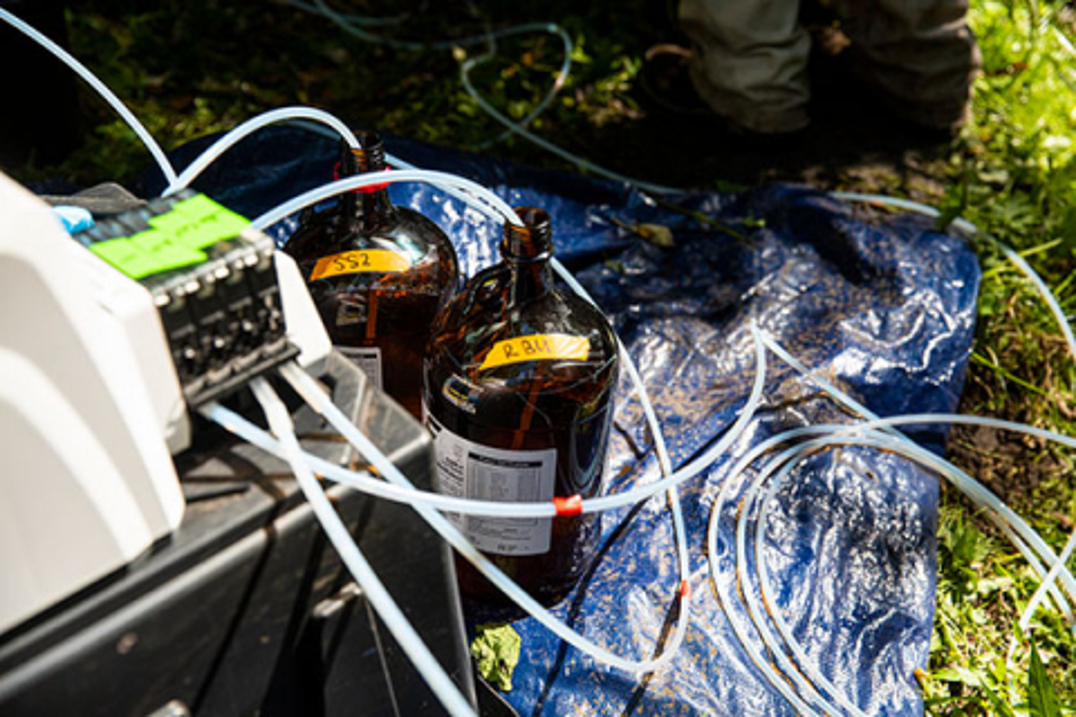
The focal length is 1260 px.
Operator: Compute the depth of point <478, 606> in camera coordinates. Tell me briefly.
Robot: Maybe 113.6 cm.
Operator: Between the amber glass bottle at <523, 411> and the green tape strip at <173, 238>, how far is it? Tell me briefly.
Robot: Looks like 35.6 cm.
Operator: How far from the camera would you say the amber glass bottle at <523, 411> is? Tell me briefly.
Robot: About 102.3 cm from the camera.
